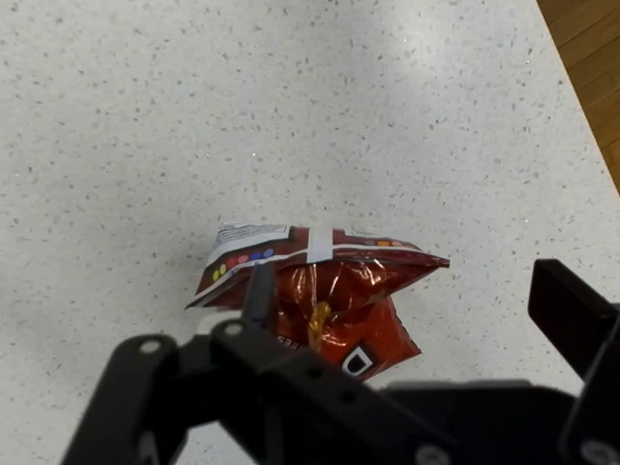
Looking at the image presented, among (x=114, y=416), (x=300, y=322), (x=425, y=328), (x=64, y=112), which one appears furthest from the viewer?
(x=425, y=328)

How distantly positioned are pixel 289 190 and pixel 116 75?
0.365 ft

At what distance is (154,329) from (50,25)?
0.18m

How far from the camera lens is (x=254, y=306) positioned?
0.421ft

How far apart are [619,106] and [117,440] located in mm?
1235

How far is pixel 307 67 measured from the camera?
25.9 centimetres

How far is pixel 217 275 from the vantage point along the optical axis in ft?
0.75

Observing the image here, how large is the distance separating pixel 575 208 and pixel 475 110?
98 mm

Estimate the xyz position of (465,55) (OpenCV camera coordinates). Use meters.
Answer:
(0.087, -0.099, 0.265)

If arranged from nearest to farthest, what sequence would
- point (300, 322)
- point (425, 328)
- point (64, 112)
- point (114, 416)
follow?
point (114, 416) → point (300, 322) → point (64, 112) → point (425, 328)

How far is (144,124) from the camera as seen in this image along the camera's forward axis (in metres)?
0.26

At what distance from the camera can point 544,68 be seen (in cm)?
27.1

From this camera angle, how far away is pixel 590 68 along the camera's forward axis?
39.62 inches

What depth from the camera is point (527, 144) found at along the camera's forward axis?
286 mm

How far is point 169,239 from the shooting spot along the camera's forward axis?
286mm

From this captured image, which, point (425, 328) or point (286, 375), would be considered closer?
point (286, 375)

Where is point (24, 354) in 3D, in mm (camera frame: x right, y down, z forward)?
(-181, 78, 302)

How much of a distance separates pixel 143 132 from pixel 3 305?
0.14 meters

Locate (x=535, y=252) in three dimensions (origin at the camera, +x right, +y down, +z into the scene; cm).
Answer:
(15.0, 1.4, 31.3)

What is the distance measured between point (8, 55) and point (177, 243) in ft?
0.43

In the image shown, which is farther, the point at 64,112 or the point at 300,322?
the point at 64,112

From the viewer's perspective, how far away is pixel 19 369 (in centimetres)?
30.5

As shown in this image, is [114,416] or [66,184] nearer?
[114,416]
